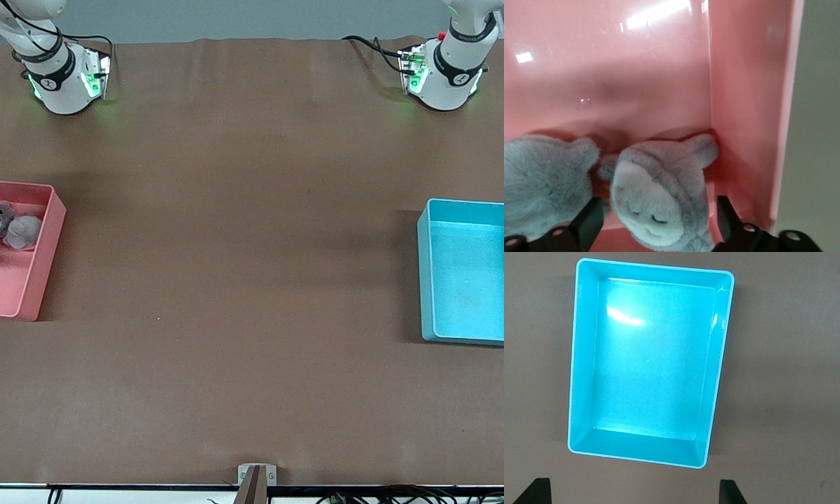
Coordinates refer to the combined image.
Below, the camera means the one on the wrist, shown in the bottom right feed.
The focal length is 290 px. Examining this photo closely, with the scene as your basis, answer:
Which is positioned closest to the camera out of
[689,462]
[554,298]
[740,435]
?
[689,462]

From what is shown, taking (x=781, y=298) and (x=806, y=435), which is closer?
(x=781, y=298)

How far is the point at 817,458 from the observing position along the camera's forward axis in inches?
23.38

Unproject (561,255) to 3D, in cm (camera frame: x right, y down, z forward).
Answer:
(-20.6, -22.6, 52.2)

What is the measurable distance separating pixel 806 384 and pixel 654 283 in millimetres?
350

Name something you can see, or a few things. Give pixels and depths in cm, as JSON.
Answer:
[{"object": "blue container", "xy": [647, 360], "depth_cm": 55.5}]

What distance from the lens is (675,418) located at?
57.6 centimetres

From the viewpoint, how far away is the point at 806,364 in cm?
56.1

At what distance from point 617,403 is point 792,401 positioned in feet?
1.14

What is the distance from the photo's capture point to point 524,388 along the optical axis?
56.2 cm

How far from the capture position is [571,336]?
0.55m

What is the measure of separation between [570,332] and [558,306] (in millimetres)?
53

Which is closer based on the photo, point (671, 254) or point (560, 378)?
point (671, 254)

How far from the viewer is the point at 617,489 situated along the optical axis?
0.60 meters

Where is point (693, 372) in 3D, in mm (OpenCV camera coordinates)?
(41, -10, 561)

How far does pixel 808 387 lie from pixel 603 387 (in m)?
0.40

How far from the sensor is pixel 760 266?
20.90 inches

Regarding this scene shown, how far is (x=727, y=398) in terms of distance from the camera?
0.57m
